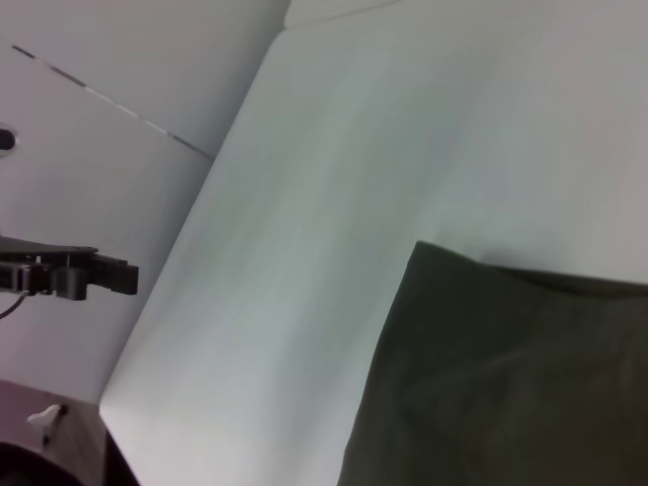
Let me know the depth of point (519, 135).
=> About 437 millimeters.
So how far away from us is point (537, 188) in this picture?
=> About 405 millimeters.
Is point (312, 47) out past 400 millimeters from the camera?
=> Yes.
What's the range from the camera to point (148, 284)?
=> About 898 millimeters.
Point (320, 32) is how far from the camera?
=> About 772 millimeters.
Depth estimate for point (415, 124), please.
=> About 540 millimeters.
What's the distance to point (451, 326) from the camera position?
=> About 412 millimeters.
